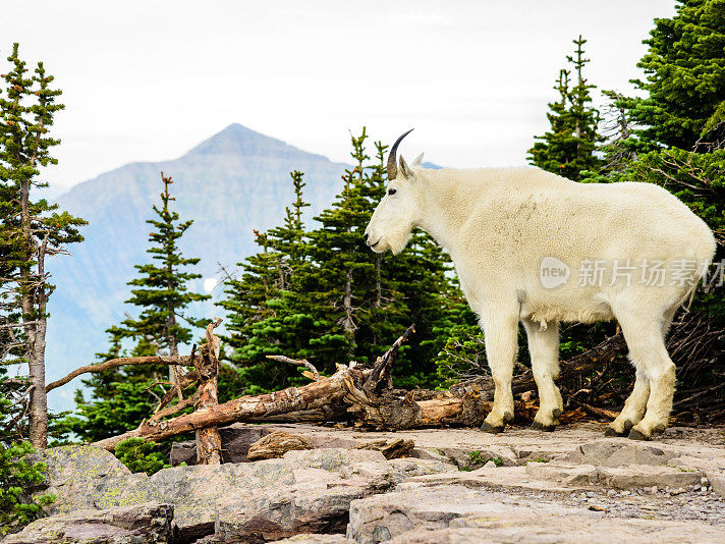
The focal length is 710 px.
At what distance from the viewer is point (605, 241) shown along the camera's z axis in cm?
814

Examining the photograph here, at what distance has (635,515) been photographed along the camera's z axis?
4377 millimetres

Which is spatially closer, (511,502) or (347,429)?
(511,502)

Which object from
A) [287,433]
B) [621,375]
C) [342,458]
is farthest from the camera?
[621,375]

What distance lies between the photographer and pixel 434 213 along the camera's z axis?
9443 millimetres

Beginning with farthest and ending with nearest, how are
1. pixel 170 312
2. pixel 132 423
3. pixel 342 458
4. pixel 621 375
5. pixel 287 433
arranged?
pixel 170 312, pixel 132 423, pixel 621 375, pixel 287 433, pixel 342 458

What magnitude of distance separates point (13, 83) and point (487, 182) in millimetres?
8908

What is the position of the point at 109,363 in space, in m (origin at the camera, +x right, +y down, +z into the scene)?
(-3.58, 1.29, 10.03)

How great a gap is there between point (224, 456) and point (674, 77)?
8491 millimetres

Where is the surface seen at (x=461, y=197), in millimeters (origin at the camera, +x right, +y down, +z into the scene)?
(1298, -978, 9297)

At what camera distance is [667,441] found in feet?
26.3

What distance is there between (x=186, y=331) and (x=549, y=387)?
549 inches

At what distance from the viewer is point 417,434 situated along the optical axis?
9403 millimetres

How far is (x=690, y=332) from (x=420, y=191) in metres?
4.72

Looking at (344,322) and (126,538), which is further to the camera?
(344,322)

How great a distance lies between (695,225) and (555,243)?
1.53m

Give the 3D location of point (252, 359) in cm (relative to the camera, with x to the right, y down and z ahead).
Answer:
(-252, 199, 1620)

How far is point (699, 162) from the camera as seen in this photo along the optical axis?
9565mm

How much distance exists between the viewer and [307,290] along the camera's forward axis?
1834 centimetres

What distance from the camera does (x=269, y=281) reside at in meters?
24.1

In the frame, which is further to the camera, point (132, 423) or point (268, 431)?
point (132, 423)

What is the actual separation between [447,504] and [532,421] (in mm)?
6410

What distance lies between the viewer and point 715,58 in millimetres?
10162
